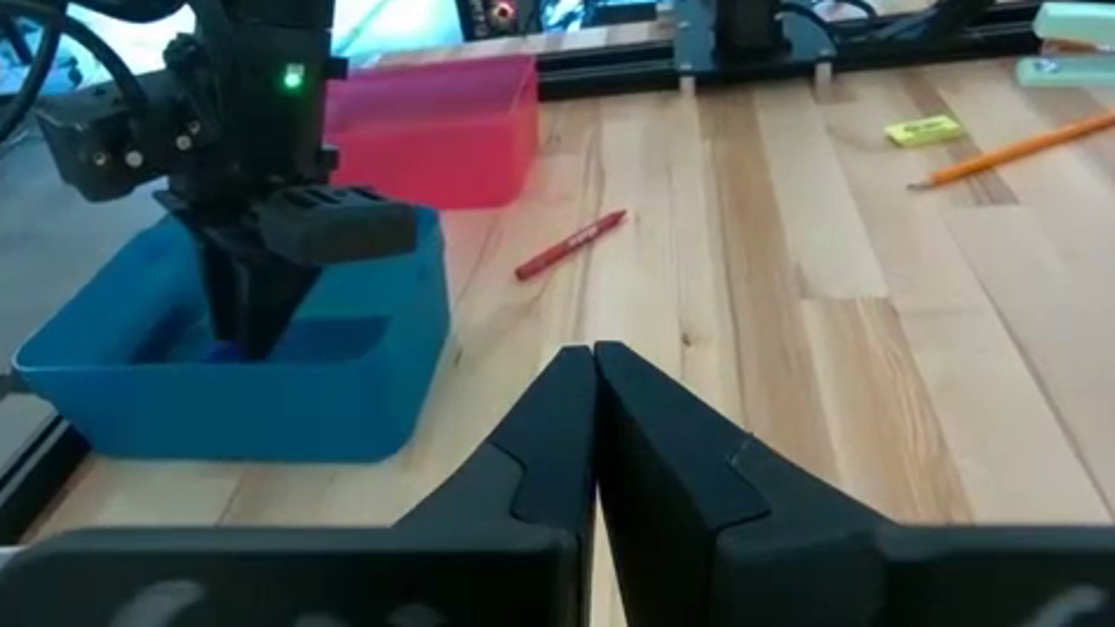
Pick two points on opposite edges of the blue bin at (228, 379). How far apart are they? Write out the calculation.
Real size ~ 19.9 cm
Edge pixels: (21, 349), (448, 333)
Apparent size = sqrt((448 - 21)**2 + (349 - 333)**2) = 427 px
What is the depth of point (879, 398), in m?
0.328
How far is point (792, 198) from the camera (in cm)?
47.2
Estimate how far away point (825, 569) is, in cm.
4.1
